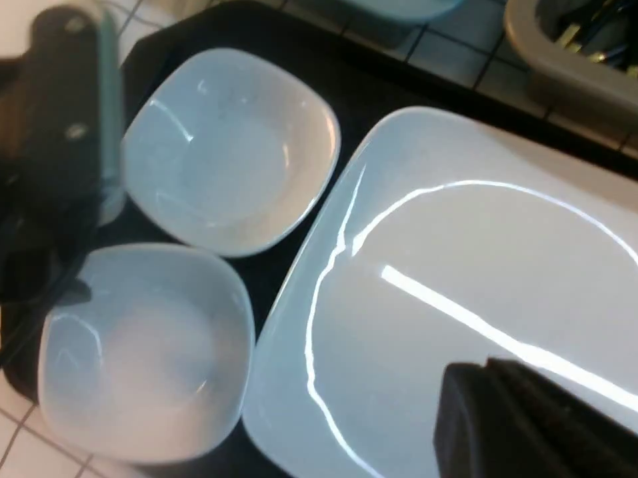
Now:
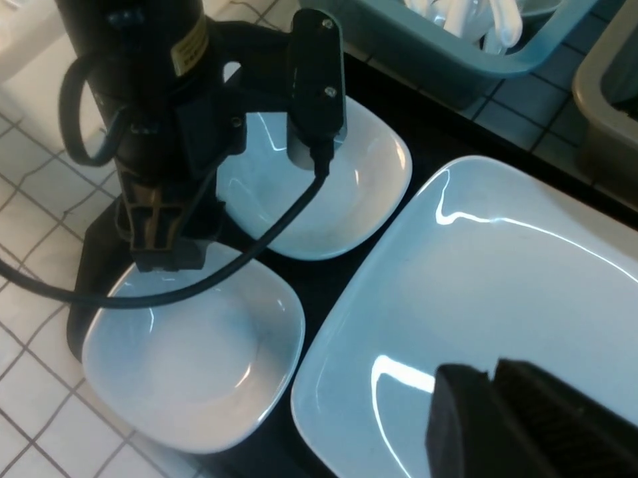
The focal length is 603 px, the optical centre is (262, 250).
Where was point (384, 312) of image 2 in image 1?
[331, 295]
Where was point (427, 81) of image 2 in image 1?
[352, 23]
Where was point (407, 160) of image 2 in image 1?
[334, 124]
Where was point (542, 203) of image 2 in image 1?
[489, 150]
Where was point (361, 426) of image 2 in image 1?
[318, 422]
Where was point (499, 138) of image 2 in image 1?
[437, 78]
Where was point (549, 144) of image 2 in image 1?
[494, 73]
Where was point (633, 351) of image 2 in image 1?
[598, 301]
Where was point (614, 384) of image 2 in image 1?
[580, 340]
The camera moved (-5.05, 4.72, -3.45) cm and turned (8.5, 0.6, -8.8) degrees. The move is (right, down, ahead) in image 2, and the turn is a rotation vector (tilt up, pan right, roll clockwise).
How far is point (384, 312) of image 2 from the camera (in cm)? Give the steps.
Same point in image 1: (331, 295)
Lens distortion: small
Without the rotation = (331, 295) rotated by (-8.5, -0.6, 8.8) degrees = (311, 396)
Parallax in y = 396 − 312 = 84 px
Pixels from centre = 396 − 250 = 146 px
Depth = (focal length × move down − pixels from centre × move ahead) ÷ parallax = (603 × 4.72 − 146 × (-3.45)) ÷ 84 = (2846.16 − (-503.7)) ÷ 84 = 3349.86 ÷ 84 = 39.9 cm
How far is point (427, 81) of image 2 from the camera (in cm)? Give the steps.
Same point in image 1: (352, 23)
Lens distortion: small
Without the rotation = (352, 23) rotated by (-8.5, -0.6, 8.8) degrees = (368, 135)
Parallax in x = 368 − 427 = -59 px
Pixels from centre = 368 − 262 = 106 px
Depth = (focal length × move right − pixels from centre × move ahead) ÷ parallax = (603 × (-5.05) − 106 × (-3.45)) ÷ (-59) = (-3045.15 − (-365.7)) ÷ (-59) = -2679.45 ÷ (-59) = 45.4 cm
